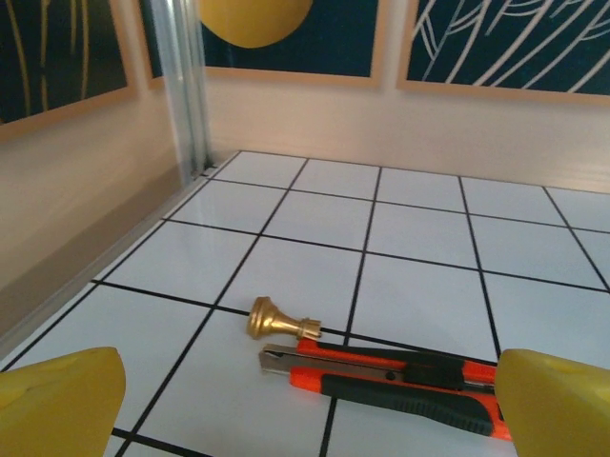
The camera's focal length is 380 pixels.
point (587, 87) distance to camera ... 403 millimetres
depth of point (62, 249) ... 348 millimetres
distance from point (211, 226) to point (464, 372) ... 262 millimetres
point (84, 299) camera range ... 286 millimetres
point (464, 372) distance from viewpoint ... 215 millimetres
point (72, 192) camera distance ... 355 millimetres
